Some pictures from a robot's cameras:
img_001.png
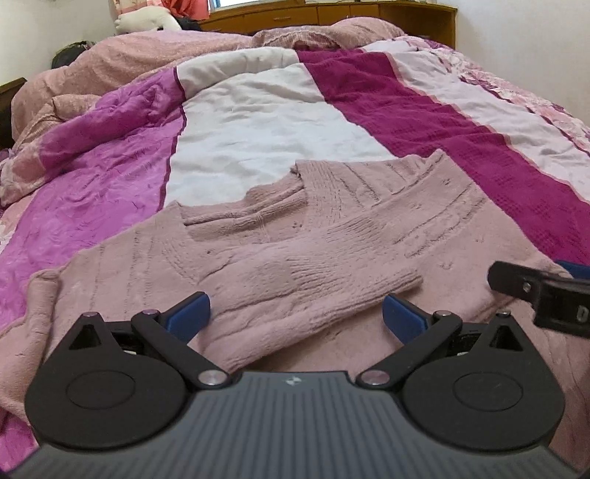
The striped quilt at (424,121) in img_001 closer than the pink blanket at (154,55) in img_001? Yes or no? yes
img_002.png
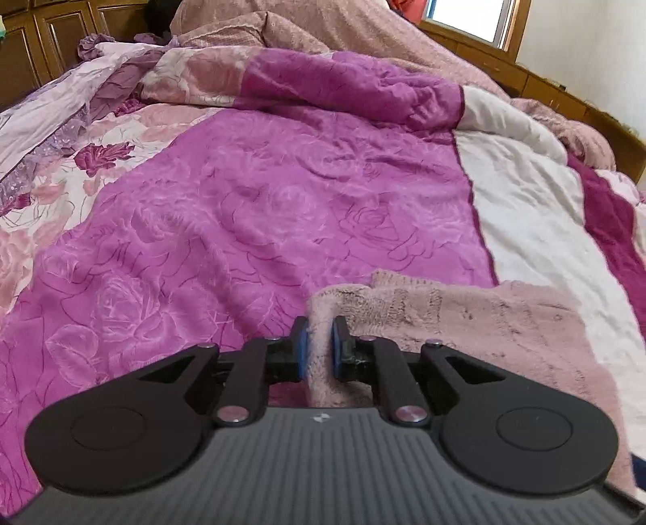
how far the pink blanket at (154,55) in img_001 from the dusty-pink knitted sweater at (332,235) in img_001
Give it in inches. 37.1 inches
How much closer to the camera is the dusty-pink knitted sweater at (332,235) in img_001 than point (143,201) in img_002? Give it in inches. 2.0 inches
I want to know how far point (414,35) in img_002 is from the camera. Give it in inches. 27.9 inches
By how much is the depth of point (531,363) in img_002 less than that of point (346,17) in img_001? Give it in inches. 63.5 inches
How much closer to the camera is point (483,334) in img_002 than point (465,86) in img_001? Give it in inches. 11.3 inches
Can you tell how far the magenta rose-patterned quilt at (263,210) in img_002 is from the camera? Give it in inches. 10.3 inches
